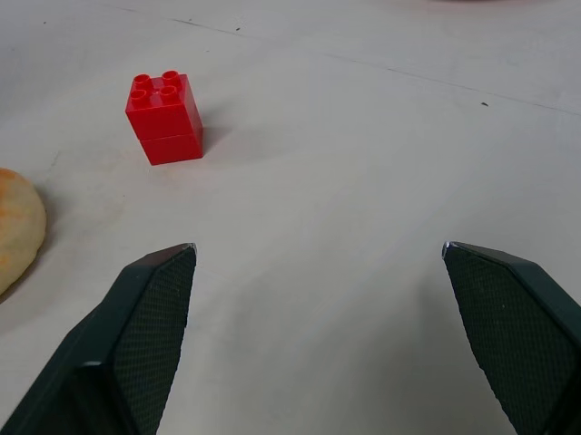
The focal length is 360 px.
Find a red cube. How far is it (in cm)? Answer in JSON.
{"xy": [164, 117], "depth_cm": 17.9}
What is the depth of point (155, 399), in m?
0.069
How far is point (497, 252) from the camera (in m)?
0.087
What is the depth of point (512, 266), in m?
0.075
